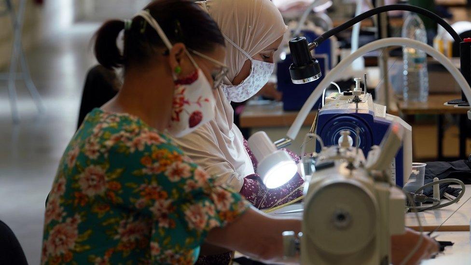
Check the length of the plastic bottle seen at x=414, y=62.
Approximately 36 cm
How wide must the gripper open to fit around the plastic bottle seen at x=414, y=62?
Approximately 9 cm
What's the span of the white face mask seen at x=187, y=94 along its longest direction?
Approximately 24 cm
